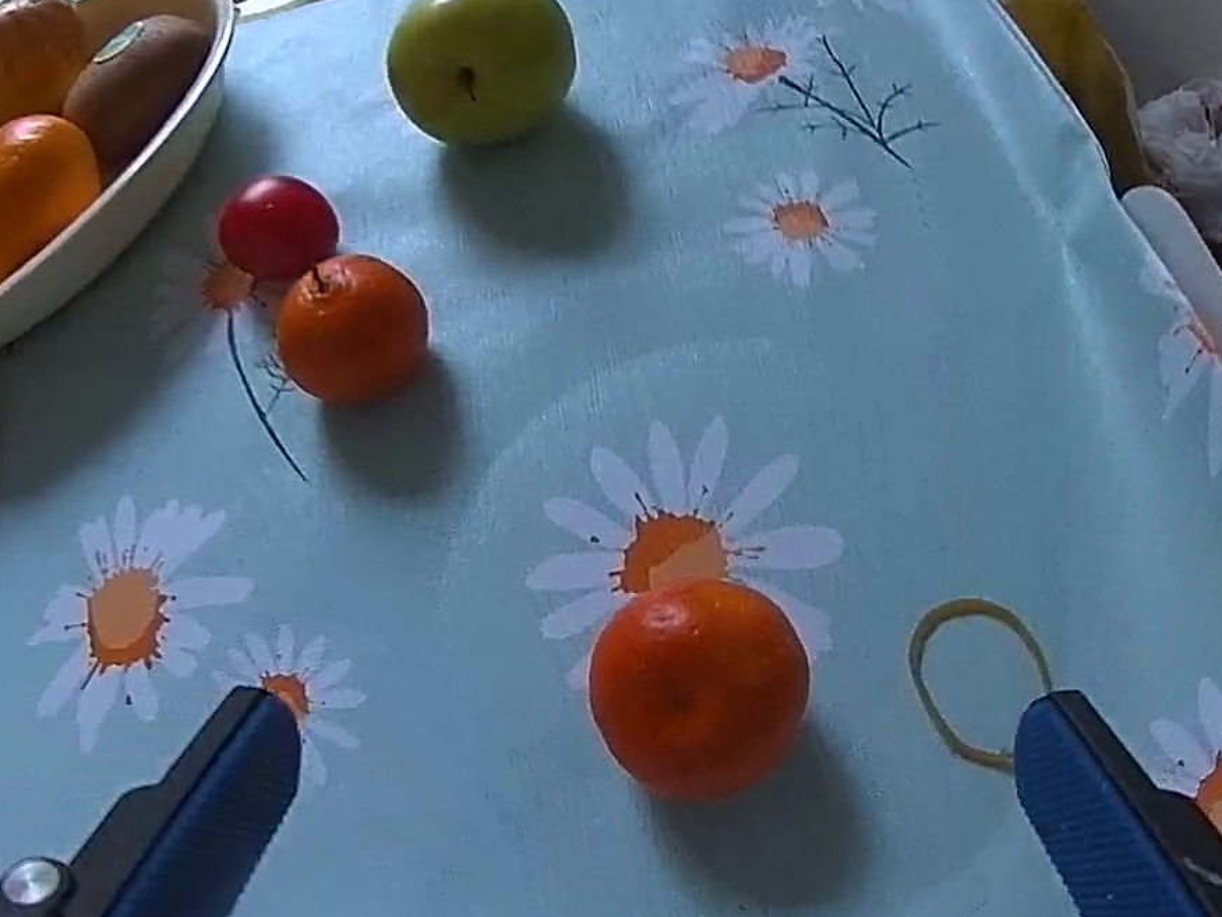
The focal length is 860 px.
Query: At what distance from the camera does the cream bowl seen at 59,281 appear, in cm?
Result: About 20.5 cm.
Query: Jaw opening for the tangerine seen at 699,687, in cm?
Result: Close to 3.8 cm.
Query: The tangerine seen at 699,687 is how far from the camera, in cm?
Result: Close to 13.7 cm.
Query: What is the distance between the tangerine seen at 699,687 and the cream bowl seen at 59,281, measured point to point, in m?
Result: My estimate is 0.214 m.
